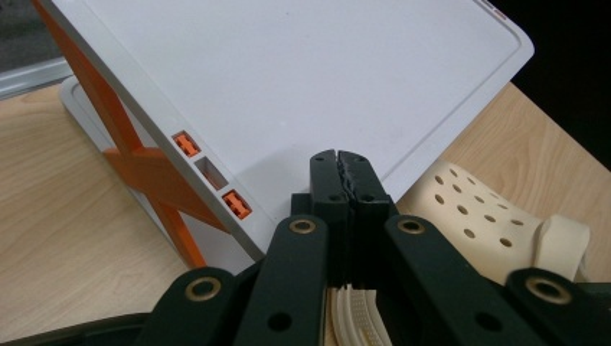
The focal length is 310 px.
Operator: Given 5 cm, is the surface at column 185, row 65 nearer the camera than that? (Y/N)
Robot: N
Operator: Please verify whether the lens is less than 44 cm from the surface at column 421, row 188. (Y/N)
Robot: Y
Operator: Could you estimate how far the surface at column 25, row 162 is from the camera? Answer in a sentence.
Robot: The surface at column 25, row 162 is at a depth of 24.5 cm.
Operator: Which is nearer to the camera, would you say: the surface at column 458, row 264 or the surface at column 0, row 124? Answer in a sentence.
Robot: In this photo, of the surface at column 458, row 264 and the surface at column 0, row 124, the one closer to the camera is the surface at column 458, row 264.
